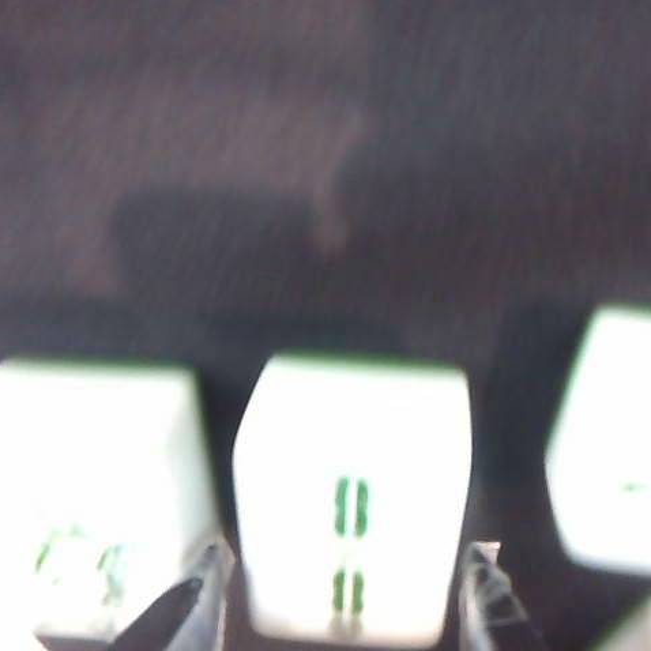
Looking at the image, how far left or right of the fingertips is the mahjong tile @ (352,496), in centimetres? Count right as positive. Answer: 0.2
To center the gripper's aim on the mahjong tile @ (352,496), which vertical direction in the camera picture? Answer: up
